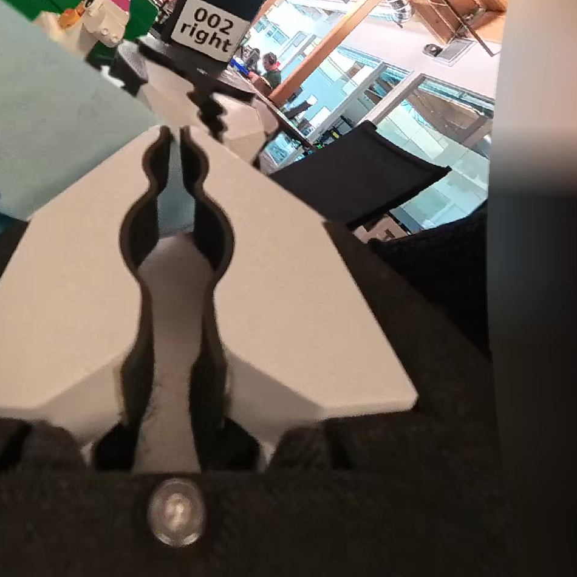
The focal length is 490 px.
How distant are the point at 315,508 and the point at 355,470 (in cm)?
1.0

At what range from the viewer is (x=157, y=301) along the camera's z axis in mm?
282

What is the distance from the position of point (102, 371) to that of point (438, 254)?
35.2 cm

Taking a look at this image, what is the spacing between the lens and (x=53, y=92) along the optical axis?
123 millimetres

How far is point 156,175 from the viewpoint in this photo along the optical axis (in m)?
0.111

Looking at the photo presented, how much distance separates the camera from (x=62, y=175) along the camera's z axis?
0.149 meters

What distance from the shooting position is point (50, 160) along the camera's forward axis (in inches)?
5.63

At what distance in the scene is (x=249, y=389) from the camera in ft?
0.245

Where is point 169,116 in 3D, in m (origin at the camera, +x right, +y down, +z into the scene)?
(-0.045, -0.066, 0.175)

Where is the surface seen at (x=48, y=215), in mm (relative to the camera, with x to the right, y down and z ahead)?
(-47, -14, 88)

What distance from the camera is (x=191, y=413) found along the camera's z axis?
0.780 feet

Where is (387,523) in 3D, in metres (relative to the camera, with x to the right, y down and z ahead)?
(0.009, 0.022, 0.059)

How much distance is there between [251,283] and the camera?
0.085 meters

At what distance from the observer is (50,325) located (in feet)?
0.235

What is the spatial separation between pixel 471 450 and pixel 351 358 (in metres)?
0.017
